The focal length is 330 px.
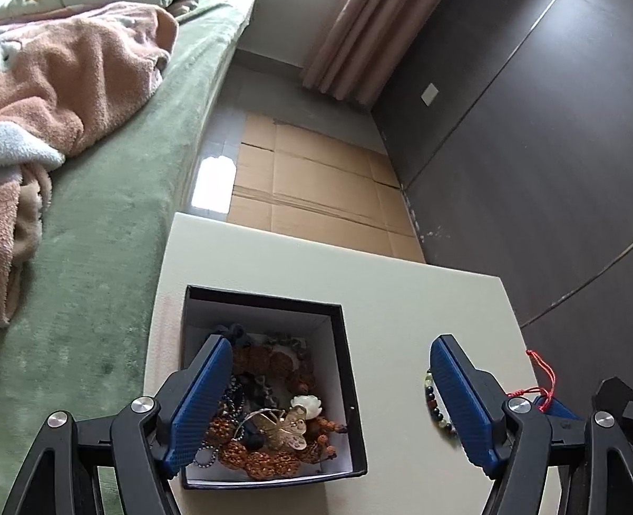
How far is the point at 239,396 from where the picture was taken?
7.75 inches

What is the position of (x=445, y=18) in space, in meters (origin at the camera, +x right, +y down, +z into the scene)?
(0.593, -1.121, 1.127)

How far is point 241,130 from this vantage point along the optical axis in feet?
3.692

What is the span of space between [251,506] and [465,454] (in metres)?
0.202

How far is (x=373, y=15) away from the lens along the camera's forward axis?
1.152m

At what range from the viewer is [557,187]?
2.123 ft

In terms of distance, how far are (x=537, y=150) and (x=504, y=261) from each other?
33.4 centimetres

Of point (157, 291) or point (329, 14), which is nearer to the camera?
point (157, 291)

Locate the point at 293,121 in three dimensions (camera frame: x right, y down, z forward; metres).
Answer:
(-0.100, -0.578, 1.301)

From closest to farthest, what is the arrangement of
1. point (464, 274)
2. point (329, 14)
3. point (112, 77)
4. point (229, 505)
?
point (229, 505)
point (112, 77)
point (464, 274)
point (329, 14)

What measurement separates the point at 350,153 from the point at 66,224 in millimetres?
1235

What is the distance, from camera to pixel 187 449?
7.1 centimetres

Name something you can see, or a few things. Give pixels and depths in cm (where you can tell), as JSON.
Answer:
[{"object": "green sheet", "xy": [115, 255], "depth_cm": 22.7}, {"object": "peach blanket", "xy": [27, 112]}, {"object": "dark wall panel", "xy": [590, 123], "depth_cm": 54.4}, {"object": "white flower", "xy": [307, 404], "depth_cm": 18.5}, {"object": "black box", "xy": [349, 396], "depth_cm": 18.7}, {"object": "white table", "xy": [406, 302], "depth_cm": 33.0}]

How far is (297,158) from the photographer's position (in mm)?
1161

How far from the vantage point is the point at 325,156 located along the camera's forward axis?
124.0cm

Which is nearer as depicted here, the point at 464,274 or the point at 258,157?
the point at 464,274

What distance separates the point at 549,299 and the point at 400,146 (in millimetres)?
970

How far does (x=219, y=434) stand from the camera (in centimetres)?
16.1
